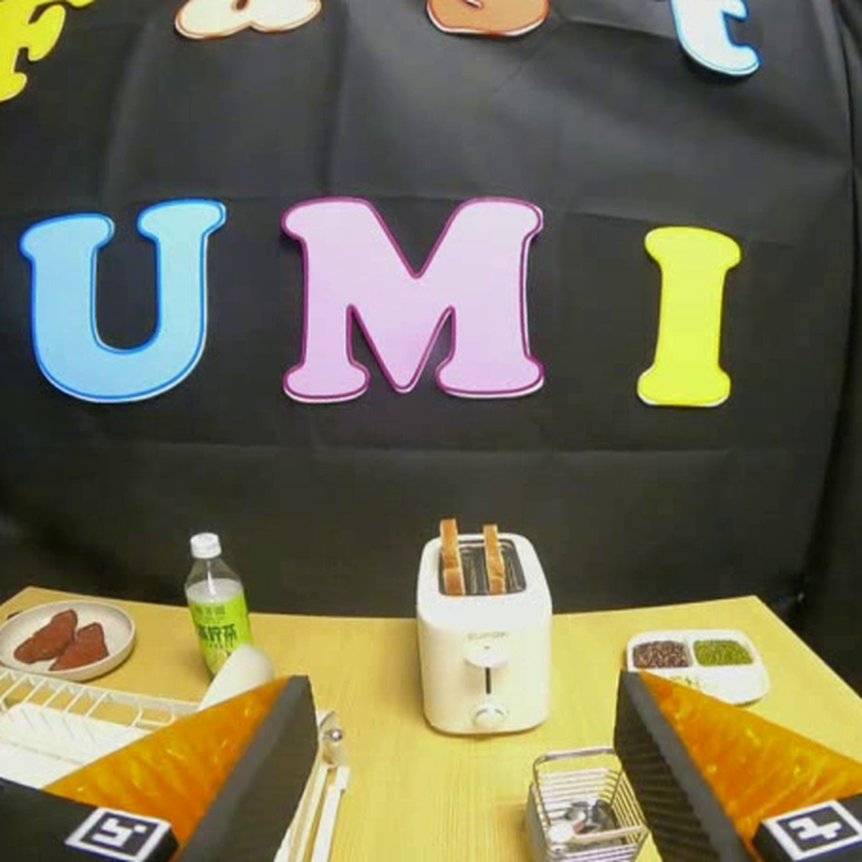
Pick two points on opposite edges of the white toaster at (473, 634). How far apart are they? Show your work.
True size ≈ 11.6 cm
Endpoints: (418, 637), (550, 631)
Size in pixels = √((550 − 418)² + (637 − 631)²) = 132 px
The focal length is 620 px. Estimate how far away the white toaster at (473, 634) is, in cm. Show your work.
Distance from the camera = focal length × true size / size in pixels = 620 × 11.6 / 132 = 54.5 cm
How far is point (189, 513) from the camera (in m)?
0.809
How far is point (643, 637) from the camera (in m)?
0.703
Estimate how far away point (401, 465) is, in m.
0.843
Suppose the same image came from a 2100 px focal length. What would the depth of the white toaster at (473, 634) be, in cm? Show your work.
Distance from the camera = focal length × true size / size in pixels = 2100 × 11.6 / 132 = 184.5 cm
